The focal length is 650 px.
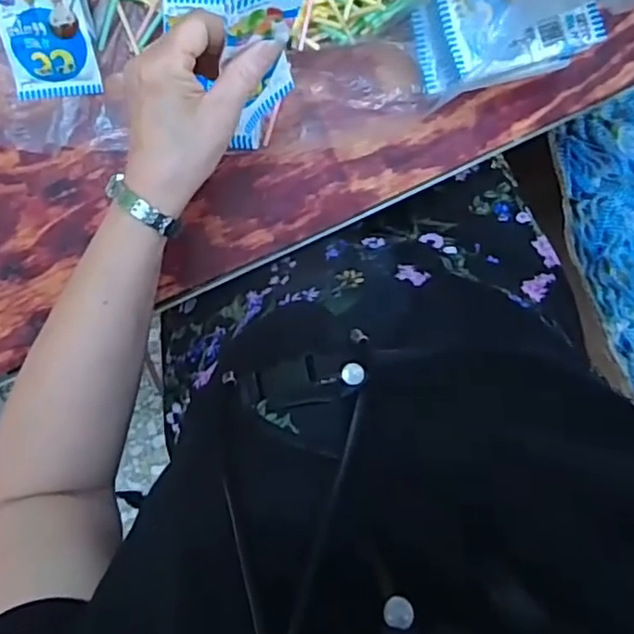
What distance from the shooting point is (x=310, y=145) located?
0.50m

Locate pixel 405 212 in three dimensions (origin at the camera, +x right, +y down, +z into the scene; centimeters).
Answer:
(7.5, -9.0, 55.5)

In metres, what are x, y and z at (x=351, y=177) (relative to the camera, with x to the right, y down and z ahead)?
(0.027, -0.109, 0.504)

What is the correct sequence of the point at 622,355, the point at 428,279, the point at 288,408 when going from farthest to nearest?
1. the point at 622,355
2. the point at 428,279
3. the point at 288,408

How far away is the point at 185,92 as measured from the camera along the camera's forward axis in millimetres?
356

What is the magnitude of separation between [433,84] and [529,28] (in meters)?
0.07

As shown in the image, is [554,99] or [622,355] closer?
[554,99]

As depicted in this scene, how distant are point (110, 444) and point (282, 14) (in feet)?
0.93

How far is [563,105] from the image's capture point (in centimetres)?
51.2

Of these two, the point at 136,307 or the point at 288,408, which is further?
the point at 136,307

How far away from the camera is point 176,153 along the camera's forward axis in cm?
36.5

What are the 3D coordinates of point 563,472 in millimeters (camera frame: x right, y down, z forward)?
(99, 62, 279)

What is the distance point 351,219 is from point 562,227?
11.04 inches

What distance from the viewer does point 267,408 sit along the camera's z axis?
1.066ft

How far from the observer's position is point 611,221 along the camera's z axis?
2.265 feet

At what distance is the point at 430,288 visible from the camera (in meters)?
0.45

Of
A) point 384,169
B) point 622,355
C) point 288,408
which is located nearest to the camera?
point 288,408

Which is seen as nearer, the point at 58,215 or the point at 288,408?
the point at 288,408

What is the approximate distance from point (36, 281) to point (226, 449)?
27.7 cm

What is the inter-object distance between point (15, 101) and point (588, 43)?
421 mm

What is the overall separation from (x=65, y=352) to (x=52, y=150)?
0.18 metres

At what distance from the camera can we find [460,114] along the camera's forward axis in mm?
503

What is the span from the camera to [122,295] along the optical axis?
1.257 ft
